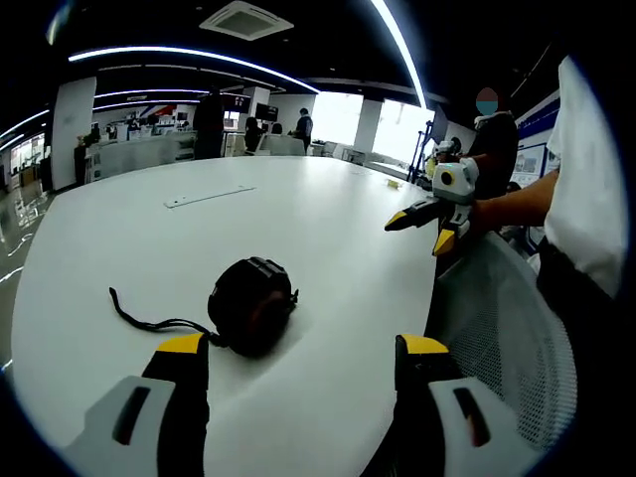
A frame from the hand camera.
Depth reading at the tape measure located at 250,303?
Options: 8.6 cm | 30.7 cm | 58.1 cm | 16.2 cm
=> 16.2 cm
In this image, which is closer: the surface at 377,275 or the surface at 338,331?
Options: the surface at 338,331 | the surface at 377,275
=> the surface at 338,331
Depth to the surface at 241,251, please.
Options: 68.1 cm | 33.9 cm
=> 33.9 cm
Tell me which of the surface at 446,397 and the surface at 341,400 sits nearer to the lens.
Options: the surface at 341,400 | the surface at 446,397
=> the surface at 446,397
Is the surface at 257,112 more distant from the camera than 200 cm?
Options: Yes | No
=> Yes
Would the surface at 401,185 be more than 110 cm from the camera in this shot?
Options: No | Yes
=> Yes
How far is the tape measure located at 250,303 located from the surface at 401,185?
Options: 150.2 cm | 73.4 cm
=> 150.2 cm
